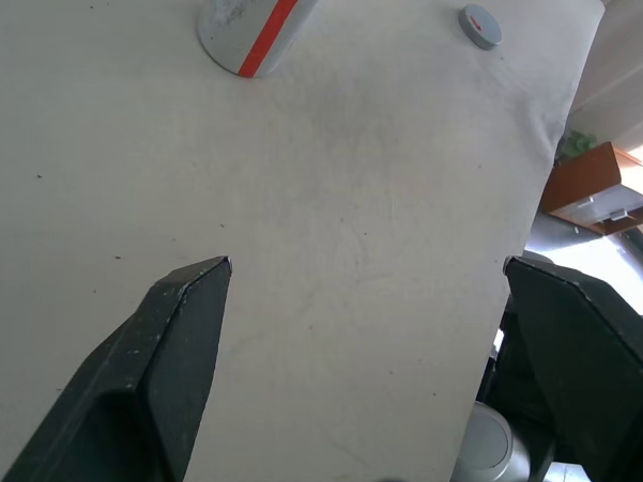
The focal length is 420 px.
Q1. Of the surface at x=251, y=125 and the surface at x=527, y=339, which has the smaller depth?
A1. the surface at x=527, y=339

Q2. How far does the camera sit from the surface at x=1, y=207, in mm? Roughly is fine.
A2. 157 mm

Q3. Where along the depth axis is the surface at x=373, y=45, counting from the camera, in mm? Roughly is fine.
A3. 312 mm

